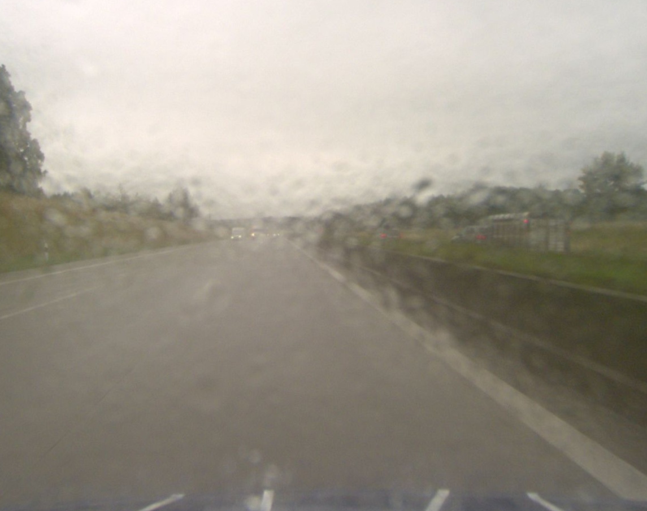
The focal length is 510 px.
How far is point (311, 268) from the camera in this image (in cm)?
2001

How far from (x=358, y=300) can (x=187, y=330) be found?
13.2 ft

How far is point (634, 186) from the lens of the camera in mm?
65306

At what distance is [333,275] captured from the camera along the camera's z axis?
17.0 m

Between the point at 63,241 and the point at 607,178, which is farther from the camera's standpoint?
the point at 607,178

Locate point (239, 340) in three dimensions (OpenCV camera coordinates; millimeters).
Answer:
(-1310, 1255, 7585)

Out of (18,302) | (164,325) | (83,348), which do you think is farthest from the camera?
(18,302)

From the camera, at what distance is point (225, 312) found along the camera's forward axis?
403 inches

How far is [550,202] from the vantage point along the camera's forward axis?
8358 cm

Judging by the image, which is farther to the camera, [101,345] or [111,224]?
[111,224]

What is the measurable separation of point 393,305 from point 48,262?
22.4 metres

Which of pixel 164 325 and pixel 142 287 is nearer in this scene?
pixel 164 325

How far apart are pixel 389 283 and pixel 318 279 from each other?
3904 millimetres

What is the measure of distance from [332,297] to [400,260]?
5.73ft

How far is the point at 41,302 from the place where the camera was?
12.0m

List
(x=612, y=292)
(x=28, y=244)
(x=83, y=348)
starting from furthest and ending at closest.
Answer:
(x=28, y=244), (x=83, y=348), (x=612, y=292)

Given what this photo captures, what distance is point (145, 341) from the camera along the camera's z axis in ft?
25.3

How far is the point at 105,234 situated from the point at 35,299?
38.6 metres

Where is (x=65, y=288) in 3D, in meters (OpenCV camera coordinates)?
(-7.98, 1.02, 14.98)

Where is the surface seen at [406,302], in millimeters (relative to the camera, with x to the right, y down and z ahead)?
(1574, 936, 10655)

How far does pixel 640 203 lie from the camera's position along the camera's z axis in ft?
224

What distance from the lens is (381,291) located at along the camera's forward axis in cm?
1278

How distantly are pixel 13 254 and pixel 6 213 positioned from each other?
1226 centimetres
